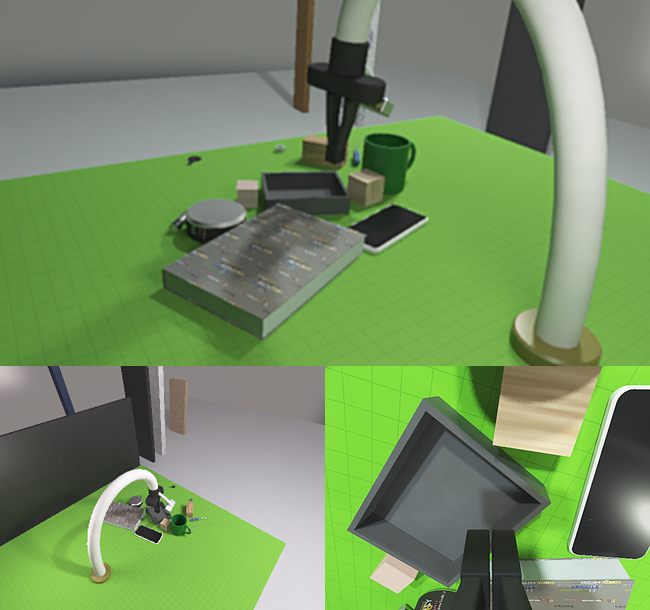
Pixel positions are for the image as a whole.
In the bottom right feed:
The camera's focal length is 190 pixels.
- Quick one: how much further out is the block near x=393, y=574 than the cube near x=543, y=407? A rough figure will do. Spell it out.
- Eighty-eight millimetres.
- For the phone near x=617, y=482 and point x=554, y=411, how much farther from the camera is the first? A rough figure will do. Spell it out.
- Fifty-two millimetres.
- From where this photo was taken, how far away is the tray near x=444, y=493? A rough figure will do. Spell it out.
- One hundred seventy-two millimetres.
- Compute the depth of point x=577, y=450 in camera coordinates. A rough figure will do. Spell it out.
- One hundred forty-eight millimetres.
